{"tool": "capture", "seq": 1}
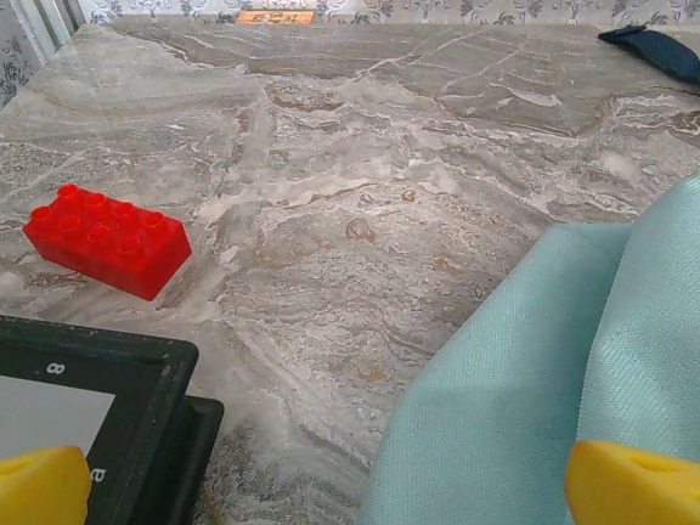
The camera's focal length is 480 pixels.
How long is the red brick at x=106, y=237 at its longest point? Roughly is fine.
Maybe 66 mm.
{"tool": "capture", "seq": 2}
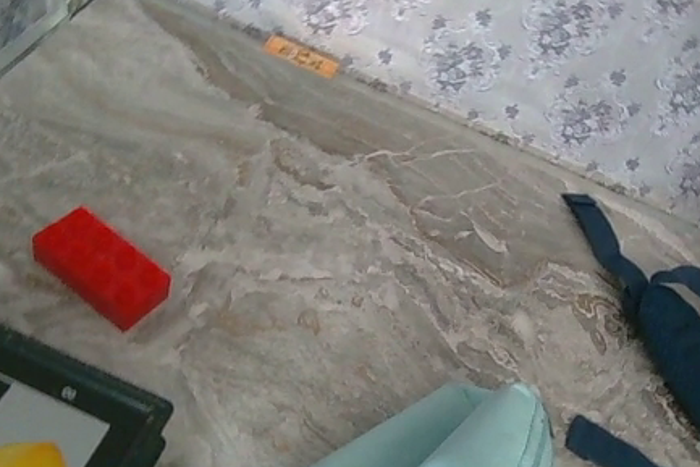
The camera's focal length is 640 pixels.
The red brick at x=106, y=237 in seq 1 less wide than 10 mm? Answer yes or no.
no
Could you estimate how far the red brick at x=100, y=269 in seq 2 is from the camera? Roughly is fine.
About 315 mm from the camera.
